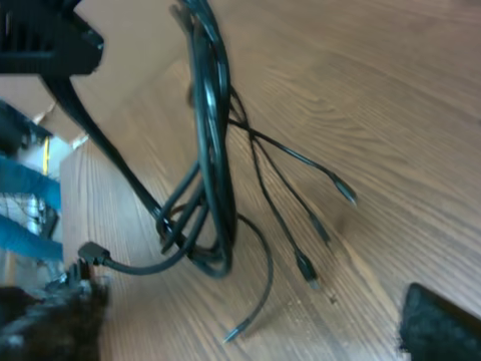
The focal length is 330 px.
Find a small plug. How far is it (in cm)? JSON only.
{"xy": [307, 270], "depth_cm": 37.5}
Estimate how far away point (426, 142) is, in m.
0.391
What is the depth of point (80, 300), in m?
0.076
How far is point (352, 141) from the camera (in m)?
0.443
